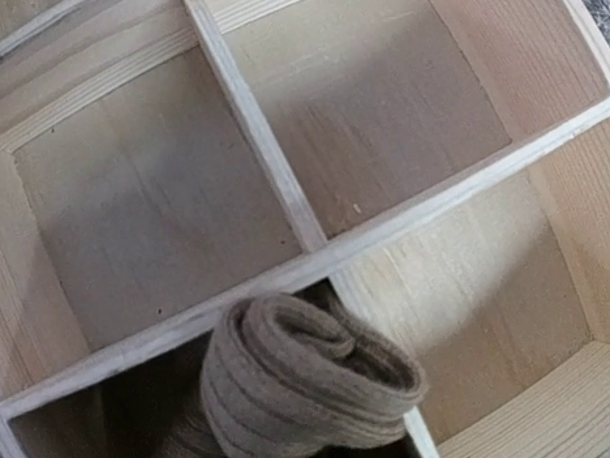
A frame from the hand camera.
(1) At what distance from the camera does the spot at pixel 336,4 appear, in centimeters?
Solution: 13.0 centimeters from the camera.
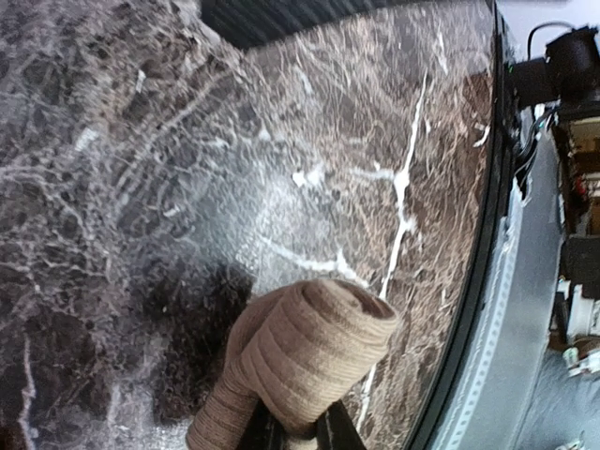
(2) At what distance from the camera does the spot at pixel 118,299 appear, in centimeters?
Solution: 9.6 centimeters from the camera.
